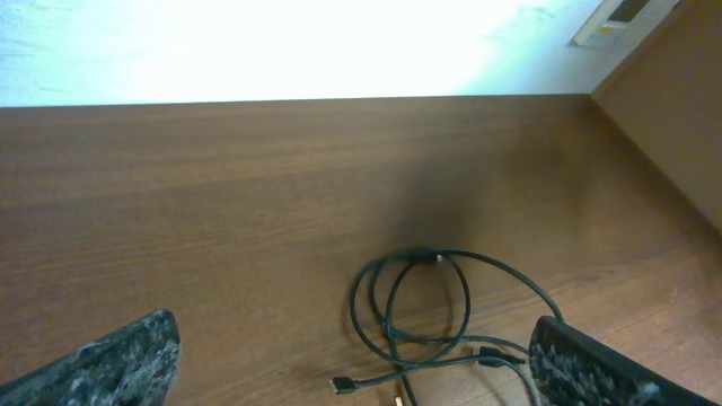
From the wrist camera view, is the small plug at (342,384) on the gripper's left side? Yes or no?
Answer: yes
How far in front of the tool tip does the small plug at (342,384) sit along the gripper's pointing direction, ignoring sideways offset, in inches?
Answer: 7.1 inches
The small plug at (342,384) relative to the end effector axis, up/down, as seen from the wrist camera, in inches?
Answer: 10.0 inches down
